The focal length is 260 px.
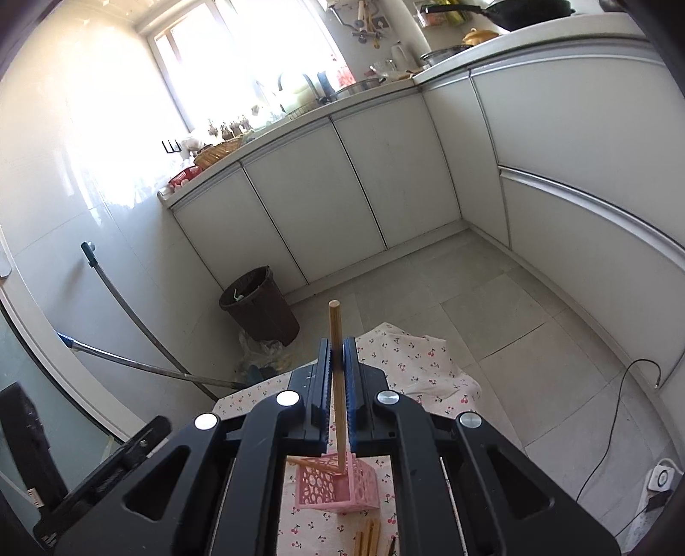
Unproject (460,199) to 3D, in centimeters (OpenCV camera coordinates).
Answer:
(55.6, -37.9, 107.0)

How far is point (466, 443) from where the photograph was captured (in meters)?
0.056

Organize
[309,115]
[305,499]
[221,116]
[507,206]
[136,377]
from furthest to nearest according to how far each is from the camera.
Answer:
[221,116]
[309,115]
[507,206]
[136,377]
[305,499]

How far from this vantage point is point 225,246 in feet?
3.629

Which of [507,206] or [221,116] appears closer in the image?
[507,206]

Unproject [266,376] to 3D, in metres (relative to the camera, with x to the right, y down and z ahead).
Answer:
(-0.256, 0.335, 0.879)

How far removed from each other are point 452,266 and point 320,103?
104.0 centimetres

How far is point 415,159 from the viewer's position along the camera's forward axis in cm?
99.1

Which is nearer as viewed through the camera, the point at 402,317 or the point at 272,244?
the point at 402,317

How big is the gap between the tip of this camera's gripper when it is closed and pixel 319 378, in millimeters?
40

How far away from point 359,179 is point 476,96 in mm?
584

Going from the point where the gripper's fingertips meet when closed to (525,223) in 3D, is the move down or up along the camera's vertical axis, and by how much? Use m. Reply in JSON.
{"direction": "up", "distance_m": 0.220}

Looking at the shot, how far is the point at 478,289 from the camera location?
87.0 cm

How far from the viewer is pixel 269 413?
0.221 feet

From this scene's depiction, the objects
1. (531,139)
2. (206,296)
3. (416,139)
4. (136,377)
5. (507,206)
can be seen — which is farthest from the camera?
(206,296)

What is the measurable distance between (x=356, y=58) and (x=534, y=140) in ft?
4.125

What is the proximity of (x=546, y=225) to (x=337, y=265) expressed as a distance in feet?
2.922

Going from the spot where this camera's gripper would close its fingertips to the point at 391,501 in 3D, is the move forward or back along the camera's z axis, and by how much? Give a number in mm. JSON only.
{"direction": "forward", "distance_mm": 135}

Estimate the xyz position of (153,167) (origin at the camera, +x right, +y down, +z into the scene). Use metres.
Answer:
(-0.861, -0.541, 0.928)

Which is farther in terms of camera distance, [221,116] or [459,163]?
[221,116]

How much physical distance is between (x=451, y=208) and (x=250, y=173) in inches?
35.46

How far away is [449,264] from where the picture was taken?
1.065 meters

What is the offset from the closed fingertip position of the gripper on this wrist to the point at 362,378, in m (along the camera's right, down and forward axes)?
(0.008, -0.001, -0.037)

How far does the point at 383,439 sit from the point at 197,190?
46.35 inches

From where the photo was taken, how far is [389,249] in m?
1.206

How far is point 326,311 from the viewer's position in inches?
46.25

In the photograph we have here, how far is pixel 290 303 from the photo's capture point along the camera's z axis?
128.8cm
